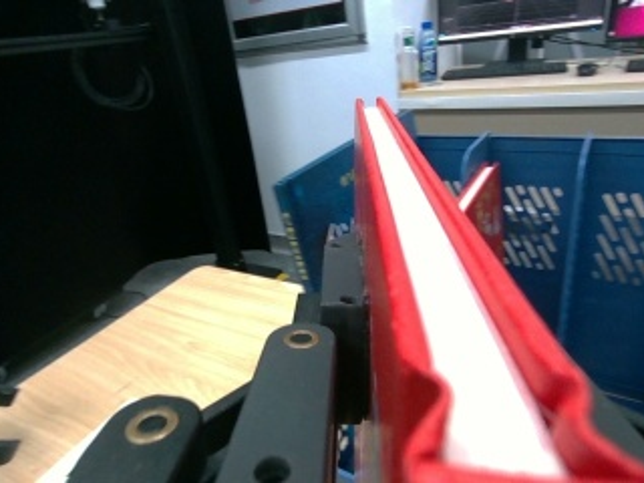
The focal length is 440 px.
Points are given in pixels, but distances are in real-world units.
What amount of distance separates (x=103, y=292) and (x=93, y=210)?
341mm

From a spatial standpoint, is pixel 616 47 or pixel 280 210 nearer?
pixel 280 210

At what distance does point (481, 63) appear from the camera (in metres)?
1.872

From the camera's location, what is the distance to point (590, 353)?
1.394 ft

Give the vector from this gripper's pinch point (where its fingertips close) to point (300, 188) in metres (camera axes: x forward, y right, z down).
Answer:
(0.163, -0.028, -0.040)

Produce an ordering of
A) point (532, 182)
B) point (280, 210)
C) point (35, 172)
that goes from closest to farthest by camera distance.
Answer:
point (280, 210) → point (532, 182) → point (35, 172)

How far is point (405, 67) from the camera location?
1509mm

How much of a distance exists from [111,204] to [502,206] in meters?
1.616

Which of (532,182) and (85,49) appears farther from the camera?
(85,49)

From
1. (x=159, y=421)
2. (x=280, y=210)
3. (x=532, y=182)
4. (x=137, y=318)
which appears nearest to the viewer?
(x=159, y=421)

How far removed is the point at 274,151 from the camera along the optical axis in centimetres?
194.8

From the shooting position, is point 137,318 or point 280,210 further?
point 137,318

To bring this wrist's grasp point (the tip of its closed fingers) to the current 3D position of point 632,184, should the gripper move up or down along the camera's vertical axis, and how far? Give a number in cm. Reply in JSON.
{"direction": "up", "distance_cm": 5.4}

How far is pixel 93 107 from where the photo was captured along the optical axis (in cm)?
154.6

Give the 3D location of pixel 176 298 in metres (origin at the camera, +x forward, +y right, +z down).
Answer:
(0.746, -0.243, 0.096)

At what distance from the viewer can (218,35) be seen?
153.9 cm

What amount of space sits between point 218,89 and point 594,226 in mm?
1498

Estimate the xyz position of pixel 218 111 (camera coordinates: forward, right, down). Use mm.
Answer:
(1659, -385, -487)

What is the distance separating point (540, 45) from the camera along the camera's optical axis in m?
1.713

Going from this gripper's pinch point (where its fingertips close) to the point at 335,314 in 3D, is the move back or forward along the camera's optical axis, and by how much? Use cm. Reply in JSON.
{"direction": "back", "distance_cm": 2.2}

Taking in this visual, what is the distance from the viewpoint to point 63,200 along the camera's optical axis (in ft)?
5.048

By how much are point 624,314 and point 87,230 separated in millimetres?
1695

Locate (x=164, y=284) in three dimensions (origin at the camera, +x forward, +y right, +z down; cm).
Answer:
(205.8, -72.5, 20.0)

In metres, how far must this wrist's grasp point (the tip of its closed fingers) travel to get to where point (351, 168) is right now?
0.221

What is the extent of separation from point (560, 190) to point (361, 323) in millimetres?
360

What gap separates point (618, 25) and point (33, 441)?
187.9 cm

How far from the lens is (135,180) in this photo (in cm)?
175.3
